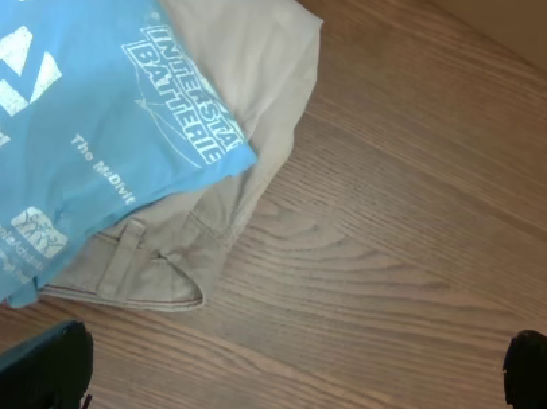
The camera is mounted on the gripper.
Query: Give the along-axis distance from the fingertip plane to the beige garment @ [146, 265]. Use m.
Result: 0.176
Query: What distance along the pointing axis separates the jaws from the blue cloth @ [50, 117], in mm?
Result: 183
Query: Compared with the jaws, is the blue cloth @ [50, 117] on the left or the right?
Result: left
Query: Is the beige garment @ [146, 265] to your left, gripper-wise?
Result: Yes
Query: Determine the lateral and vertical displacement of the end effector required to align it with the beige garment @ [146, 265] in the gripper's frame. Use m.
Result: left by 0.107, down by 0.106
